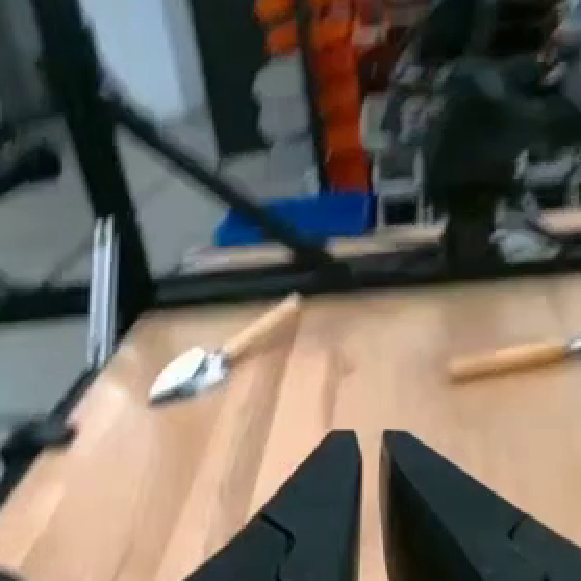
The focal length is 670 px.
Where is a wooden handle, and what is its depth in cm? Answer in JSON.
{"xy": [538, 355], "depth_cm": 51.1}
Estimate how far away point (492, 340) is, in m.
0.551
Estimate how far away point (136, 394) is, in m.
0.567
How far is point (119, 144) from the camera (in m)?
0.666
